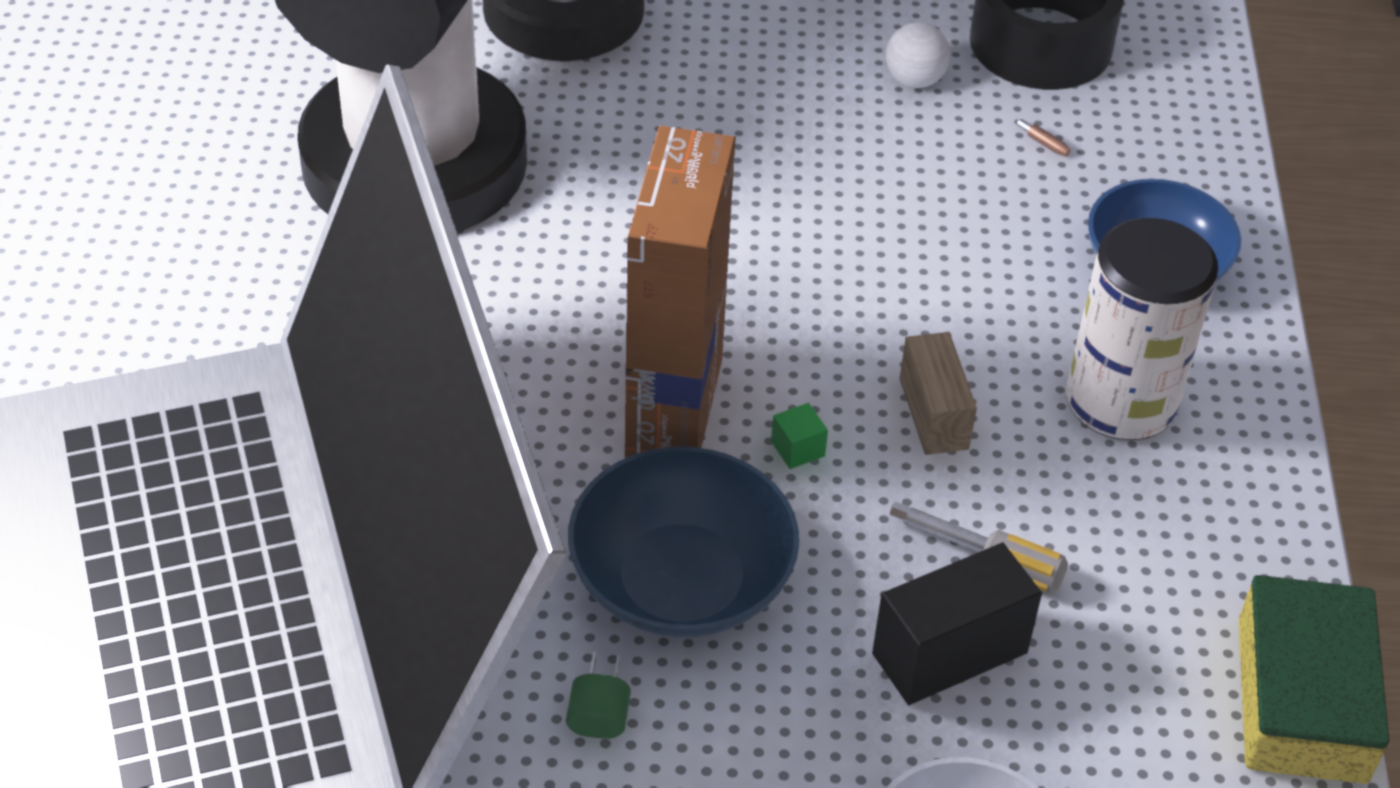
The z-distance from the camera to the screwdriver near [1025, 551] is 4 ft.
Comparing the box near [955, 623] with the ball near [918, 55], the nearer to the camera is the box.
The camera sees the can near [1140, 327] at a depth of 4 ft.
The z-distance from the camera to the spot at pixel [1321, 337] is 8 ft.
The range from the camera to the spot at pixel [199, 614] is 4 ft.
Of the spot at pixel [1114, 86] and the spot at pixel [766, 661], the lower depth value goes to the spot at pixel [766, 661].
The camera is separated from the spot at pixel [561, 571] by 4 ft.
Measured from the camera, the spot at pixel [1103, 345] is 4 ft away.
